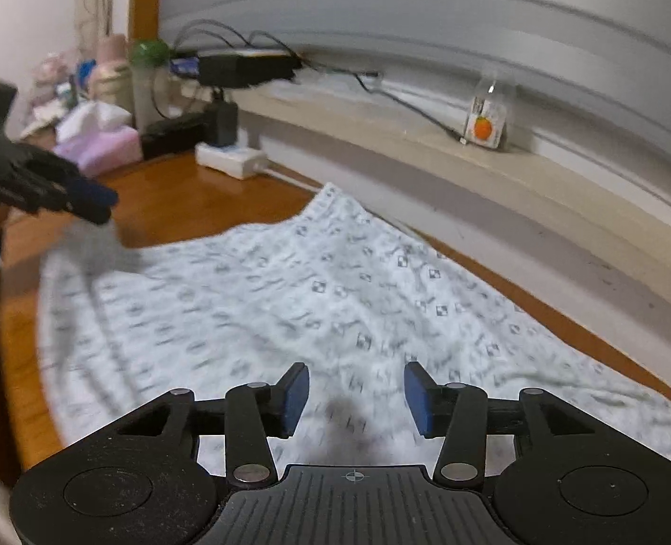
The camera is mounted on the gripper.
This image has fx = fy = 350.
printed cloth in view:
true
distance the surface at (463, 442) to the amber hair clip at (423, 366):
not in view
